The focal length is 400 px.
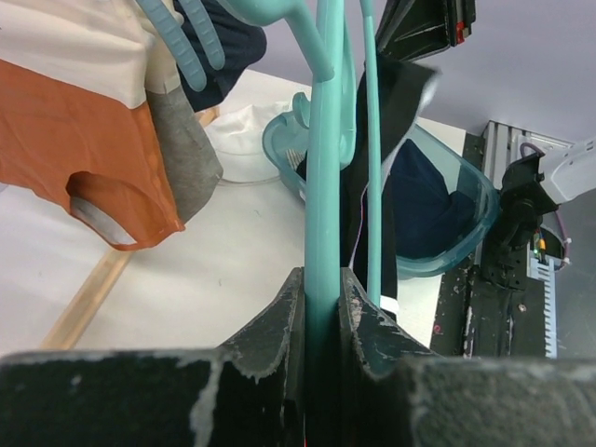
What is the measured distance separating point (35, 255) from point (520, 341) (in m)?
0.70

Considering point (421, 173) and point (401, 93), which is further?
point (421, 173)

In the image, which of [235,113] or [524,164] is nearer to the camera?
[524,164]

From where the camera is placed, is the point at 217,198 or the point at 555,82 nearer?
the point at 217,198

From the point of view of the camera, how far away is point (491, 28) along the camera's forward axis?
0.71 m

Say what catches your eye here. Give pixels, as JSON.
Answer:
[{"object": "teal hanger", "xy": [323, 186]}]

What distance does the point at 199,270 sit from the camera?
597 millimetres

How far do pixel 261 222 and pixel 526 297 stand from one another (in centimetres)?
42.6

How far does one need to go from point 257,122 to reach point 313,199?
2.129 feet

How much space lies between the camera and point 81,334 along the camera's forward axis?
535 millimetres

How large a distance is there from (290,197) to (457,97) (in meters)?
0.44

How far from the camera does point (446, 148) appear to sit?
2.152 feet

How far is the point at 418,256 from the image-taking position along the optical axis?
24.01 inches

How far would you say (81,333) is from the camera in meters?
0.54

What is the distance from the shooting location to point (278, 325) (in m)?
0.09

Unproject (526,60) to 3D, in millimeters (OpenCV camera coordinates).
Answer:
(432, -309, 725)

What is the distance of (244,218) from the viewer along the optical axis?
25.86 inches

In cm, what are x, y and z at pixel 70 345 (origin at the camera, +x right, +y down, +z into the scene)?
(-28.3, 15.3, 52.1)
